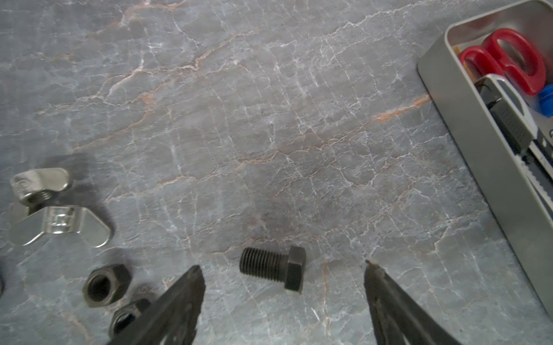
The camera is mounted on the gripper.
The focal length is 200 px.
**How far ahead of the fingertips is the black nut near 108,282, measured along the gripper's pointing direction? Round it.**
2 cm or so.

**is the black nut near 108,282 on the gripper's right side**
no

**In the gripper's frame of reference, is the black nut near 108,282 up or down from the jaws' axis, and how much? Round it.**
Move the gripper 3 cm down.

